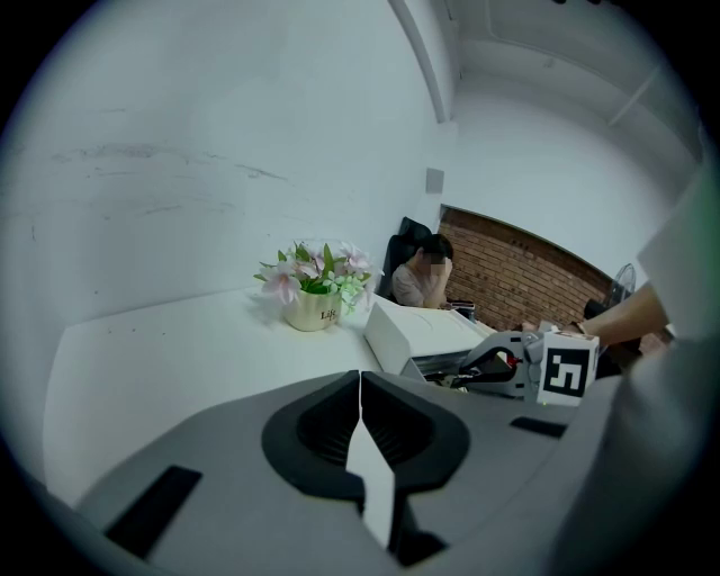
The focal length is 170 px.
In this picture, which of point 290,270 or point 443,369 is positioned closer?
point 290,270

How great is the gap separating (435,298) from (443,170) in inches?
47.98

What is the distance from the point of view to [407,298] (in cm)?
95.6

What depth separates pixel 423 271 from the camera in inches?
40.08

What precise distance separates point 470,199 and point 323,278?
160.4cm

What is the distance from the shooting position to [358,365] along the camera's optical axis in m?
0.278

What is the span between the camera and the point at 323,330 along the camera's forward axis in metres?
0.341

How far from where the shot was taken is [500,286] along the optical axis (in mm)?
1347

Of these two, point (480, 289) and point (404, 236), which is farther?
point (480, 289)

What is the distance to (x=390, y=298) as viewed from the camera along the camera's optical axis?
119.9 centimetres

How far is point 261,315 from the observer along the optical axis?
12.66 inches

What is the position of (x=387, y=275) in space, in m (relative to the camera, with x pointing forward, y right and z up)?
(1.200, 0.202, 0.089)

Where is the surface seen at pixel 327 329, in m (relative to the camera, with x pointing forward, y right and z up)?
(0.350, -0.067, -0.088)

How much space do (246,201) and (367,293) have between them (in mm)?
338

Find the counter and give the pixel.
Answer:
(170,349)

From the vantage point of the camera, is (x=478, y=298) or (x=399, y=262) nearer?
(x=399, y=262)

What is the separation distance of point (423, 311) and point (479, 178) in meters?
1.574

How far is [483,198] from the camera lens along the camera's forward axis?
118.7cm
